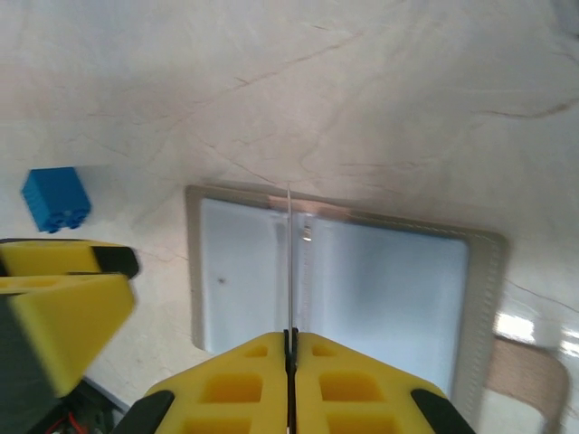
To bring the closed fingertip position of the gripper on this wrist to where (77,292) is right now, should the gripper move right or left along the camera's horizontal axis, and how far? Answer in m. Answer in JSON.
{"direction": "left", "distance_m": 0.071}

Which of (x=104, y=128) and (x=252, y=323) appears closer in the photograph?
(x=252, y=323)

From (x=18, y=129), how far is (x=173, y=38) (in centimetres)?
23.9

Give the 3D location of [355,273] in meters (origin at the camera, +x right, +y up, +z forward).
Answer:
(0.031, -0.024, 0.156)

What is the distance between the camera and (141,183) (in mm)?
239

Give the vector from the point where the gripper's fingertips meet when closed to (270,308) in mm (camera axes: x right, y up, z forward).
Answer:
(-10, -14, 99)

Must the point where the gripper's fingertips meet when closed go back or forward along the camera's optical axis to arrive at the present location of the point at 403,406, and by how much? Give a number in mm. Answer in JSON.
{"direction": "back", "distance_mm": 35}

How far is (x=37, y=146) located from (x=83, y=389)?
23.8cm

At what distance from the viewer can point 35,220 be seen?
0.273m

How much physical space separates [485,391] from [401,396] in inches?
3.97

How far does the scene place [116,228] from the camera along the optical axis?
0.881ft

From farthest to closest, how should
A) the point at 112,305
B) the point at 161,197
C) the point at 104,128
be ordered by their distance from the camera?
1. the point at 104,128
2. the point at 161,197
3. the point at 112,305

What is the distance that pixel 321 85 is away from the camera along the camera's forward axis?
15.1 centimetres

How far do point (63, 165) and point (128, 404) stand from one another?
0.713ft

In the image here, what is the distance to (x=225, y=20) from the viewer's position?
173 millimetres

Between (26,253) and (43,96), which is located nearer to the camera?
(26,253)

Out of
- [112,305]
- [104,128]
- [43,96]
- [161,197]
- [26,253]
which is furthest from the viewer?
[43,96]

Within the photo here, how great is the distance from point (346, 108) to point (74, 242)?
0.156 m

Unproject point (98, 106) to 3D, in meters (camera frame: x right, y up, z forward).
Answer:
(-0.134, 0.080, 0.252)

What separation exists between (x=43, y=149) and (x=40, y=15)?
10.7cm

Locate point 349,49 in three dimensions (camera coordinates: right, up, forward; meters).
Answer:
(0.026, 0.068, 0.141)

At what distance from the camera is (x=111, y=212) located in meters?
0.268

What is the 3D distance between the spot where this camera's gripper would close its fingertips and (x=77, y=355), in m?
0.073

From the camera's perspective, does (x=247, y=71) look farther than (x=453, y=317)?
Yes

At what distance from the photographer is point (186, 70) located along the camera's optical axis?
0.195 m

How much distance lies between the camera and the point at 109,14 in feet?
0.739

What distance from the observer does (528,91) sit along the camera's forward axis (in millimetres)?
111
